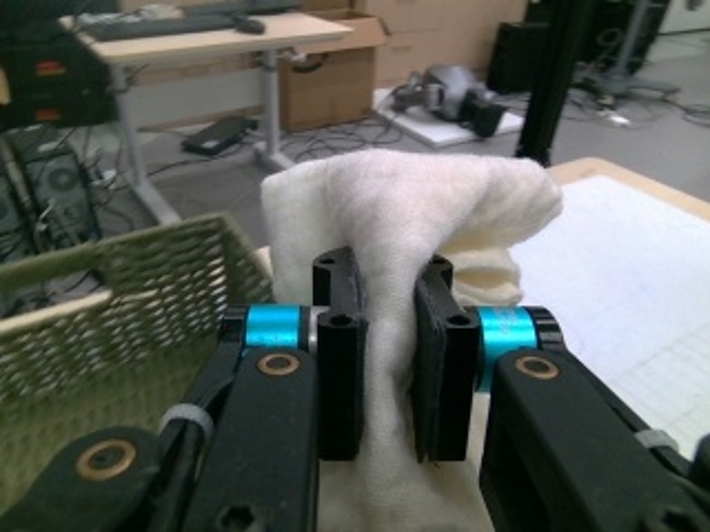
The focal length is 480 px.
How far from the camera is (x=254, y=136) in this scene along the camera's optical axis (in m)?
2.383

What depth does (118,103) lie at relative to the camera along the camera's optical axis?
1603 mm

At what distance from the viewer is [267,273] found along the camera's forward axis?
29.5cm

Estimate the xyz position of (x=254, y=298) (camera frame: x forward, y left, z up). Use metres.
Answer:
(0.324, 0.069, -0.022)

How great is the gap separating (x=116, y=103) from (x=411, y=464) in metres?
1.833

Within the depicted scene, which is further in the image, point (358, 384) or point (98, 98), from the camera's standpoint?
point (98, 98)

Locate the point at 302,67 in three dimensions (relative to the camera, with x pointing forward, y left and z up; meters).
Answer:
(2.296, 0.254, 0.958)

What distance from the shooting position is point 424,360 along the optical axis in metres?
0.087

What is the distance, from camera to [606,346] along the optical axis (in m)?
0.440

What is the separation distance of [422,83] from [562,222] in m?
2.275

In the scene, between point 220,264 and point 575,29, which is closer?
point 220,264

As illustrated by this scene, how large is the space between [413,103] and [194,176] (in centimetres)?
132.2

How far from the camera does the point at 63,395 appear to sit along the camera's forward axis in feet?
1.106

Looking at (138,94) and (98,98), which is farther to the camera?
(98,98)

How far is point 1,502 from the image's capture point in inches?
10.83

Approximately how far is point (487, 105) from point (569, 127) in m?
0.644

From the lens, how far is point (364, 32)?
235.8 centimetres
